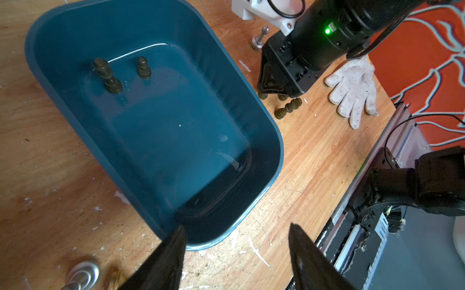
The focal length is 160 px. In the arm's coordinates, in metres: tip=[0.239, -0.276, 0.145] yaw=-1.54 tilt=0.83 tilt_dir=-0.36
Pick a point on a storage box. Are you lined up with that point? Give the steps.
Storage box: at (221, 82)
Spot straight below the gripper: (197, 209)
Error right in the picture ≈ 0.018 m
Error up in the picture ≈ 0.158 m
Picture right, in the arm's axes = (cos(yaw), sin(yaw)) = (cos(-1.54), sin(-1.54)) = (0.031, -1.000)
Picture up, in the arm's axes = (-sin(yaw), cos(yaw)) = (1.000, 0.031)
Move = error right × picture right + error up × picture up = 0.018 × (0.031, -1.000) + 0.158 × (1.000, 0.031) = (0.159, -0.013) m
Target = tip + move = (0.239, -0.276) + (0.159, -0.013) = (0.398, -0.289) m
Distance to move = √(0.159² + (-0.013)²) = 0.160 m
Lined up (within 0.02 m)? 0.160 ≥ 0.02, so no
